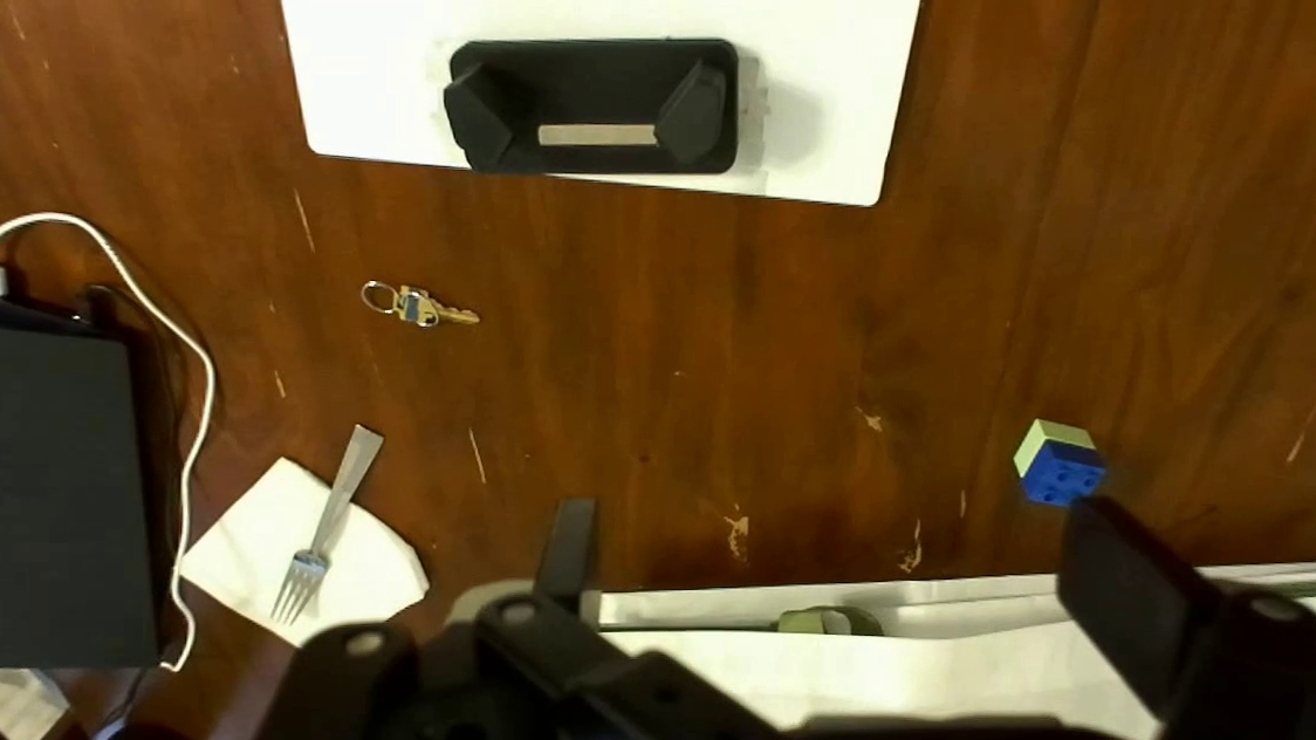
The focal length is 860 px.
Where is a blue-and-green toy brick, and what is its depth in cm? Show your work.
Location: (1060, 466)
Edge pixels: (1015, 456), (1105, 475)
Span in the image = √((1105 - 1015)² + (475 - 456)²) = 92 px
True span ≈ 5.2 cm
Depth = focal length · true span / span in the image = 860 · 5.2 / 92 = 48.6 cm
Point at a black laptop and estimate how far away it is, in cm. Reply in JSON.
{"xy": [22, 492], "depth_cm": 57.6}
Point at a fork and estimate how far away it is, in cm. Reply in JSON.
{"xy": [329, 528], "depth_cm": 62.5}
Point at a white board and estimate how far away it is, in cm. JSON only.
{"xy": [368, 95], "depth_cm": 43.7}
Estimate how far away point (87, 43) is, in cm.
43.9
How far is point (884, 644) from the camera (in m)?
0.571
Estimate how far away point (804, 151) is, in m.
0.431
